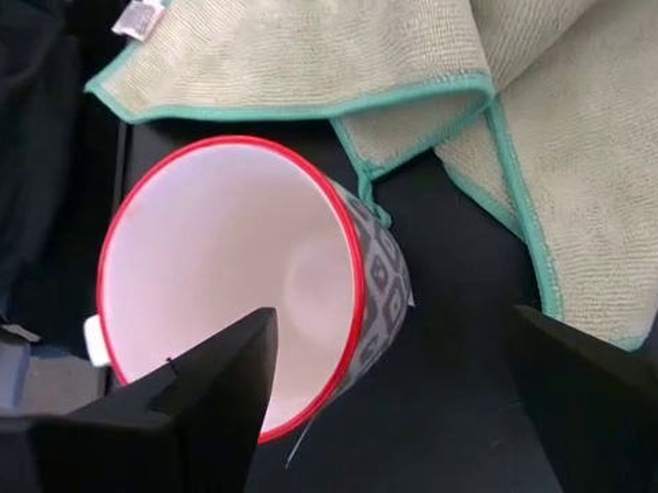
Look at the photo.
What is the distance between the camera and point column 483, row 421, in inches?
Around 7in.
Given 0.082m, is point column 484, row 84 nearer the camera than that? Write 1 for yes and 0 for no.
0
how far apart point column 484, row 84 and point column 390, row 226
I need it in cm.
My estimate is 8cm.
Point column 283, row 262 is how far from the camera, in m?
The depth is 0.20m.
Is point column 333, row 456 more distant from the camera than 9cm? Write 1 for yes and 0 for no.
1
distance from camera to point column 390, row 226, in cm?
Maybe 21cm.
